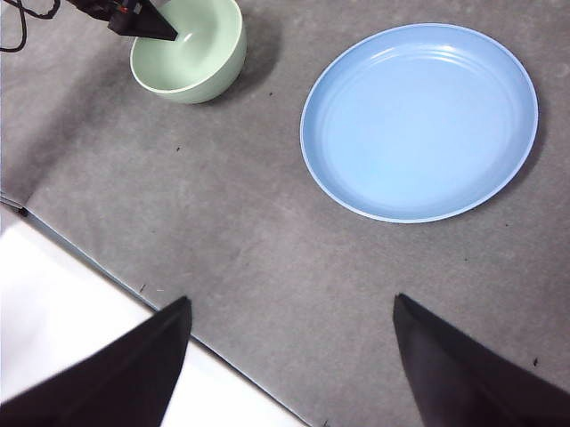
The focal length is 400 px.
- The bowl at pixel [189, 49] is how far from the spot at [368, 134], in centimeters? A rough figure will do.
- about 27 centimetres
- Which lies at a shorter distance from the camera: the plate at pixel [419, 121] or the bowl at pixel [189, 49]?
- the plate
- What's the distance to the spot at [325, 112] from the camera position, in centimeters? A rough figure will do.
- about 41 centimetres
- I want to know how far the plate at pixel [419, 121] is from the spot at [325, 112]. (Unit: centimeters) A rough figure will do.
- about 9 centimetres
